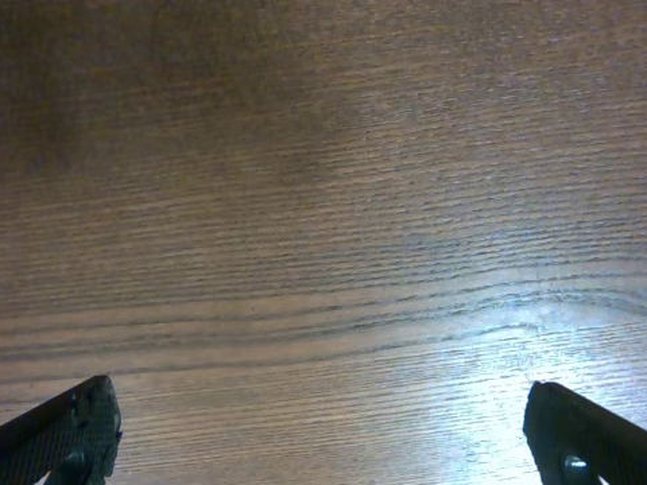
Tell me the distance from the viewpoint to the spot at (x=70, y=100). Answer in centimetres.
15.1 cm.
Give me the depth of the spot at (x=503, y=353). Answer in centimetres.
17.4 cm.
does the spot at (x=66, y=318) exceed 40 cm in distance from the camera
Nope.
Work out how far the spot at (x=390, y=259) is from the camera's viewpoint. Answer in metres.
0.165 m.
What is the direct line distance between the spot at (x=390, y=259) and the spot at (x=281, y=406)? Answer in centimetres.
7.5 cm.
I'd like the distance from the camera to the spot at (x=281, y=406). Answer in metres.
0.178 m.
